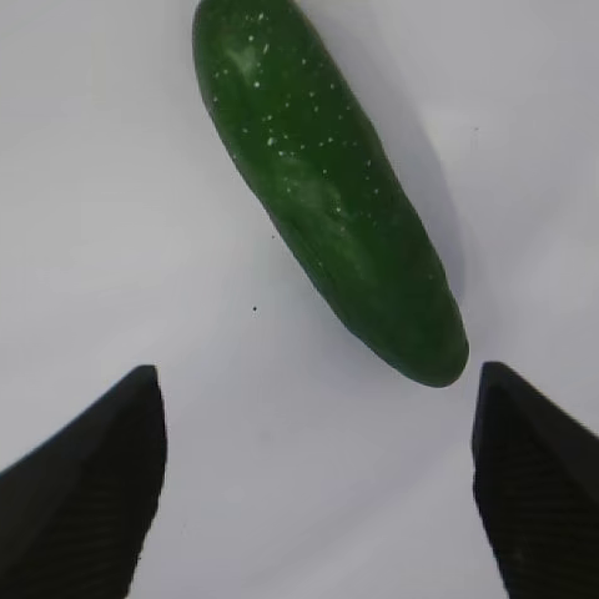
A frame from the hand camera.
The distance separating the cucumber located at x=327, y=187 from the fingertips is 4 inches.
